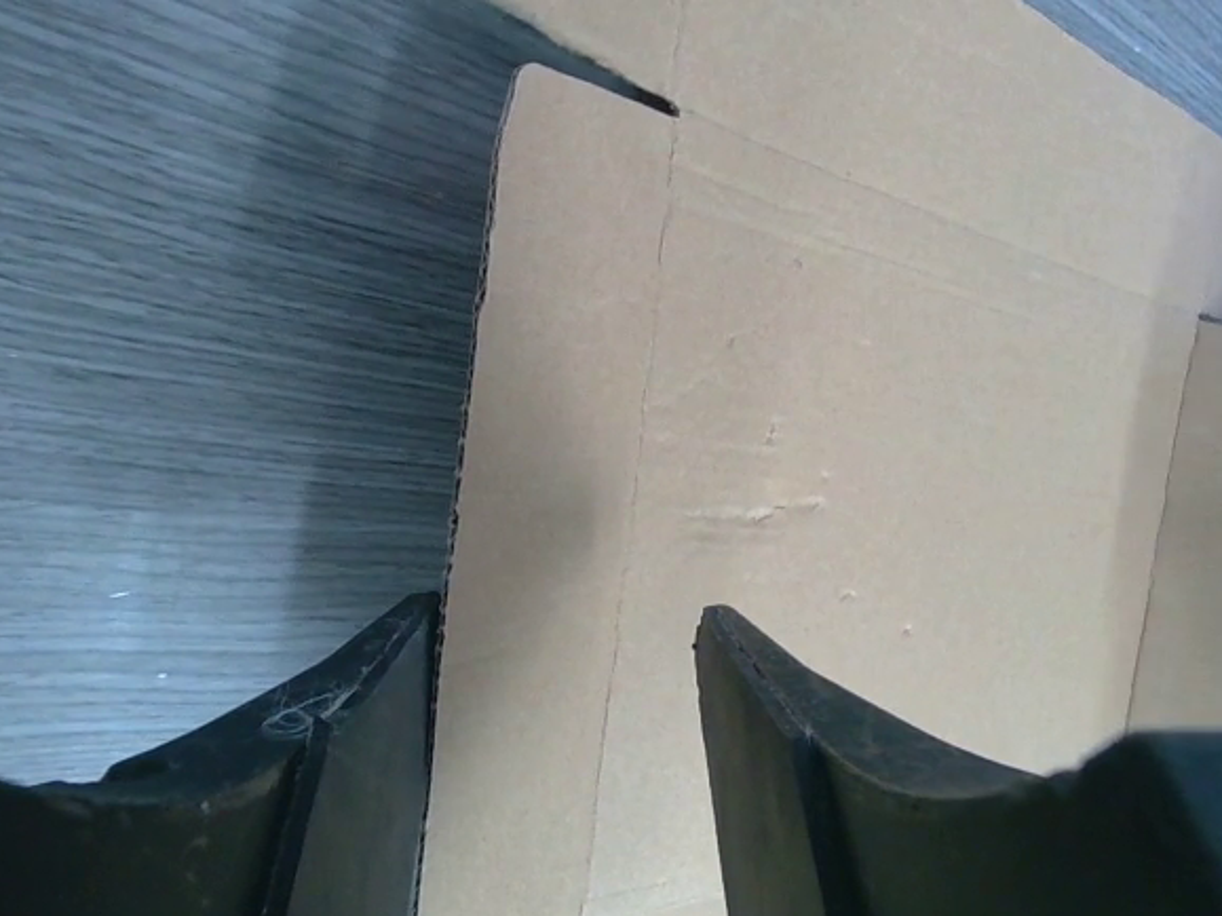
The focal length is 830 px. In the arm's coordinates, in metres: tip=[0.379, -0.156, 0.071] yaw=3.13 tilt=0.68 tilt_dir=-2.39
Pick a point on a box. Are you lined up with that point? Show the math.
Box: pixel (834, 347)
Where the gripper would land if lowered vertically: (441, 492)
Offset right in the image ≈ 0.104 m
Offset up in the image ≈ 0.027 m
Image right, in the arm's axes = (cos(yaw), sin(yaw)) = (cos(3.13), sin(3.13)) = (-1.000, 0.012)
Image up, in the arm's axes = (-sin(yaw), cos(yaw)) = (-0.012, -1.000)
Move = offset right · image right + offset up · image up = 0.104 · (-1.000, 0.012) + 0.027 · (-0.012, -1.000) = (-0.104, -0.026) m
Goal = tip + move = (0.379, -0.156) + (-0.104, -0.026) = (0.275, -0.182) m
Distance to move = √((-0.104)² + (-0.026)²) = 0.107 m
Lined up (within 0.02 m)? 0.107 ≥ 0.02, so no
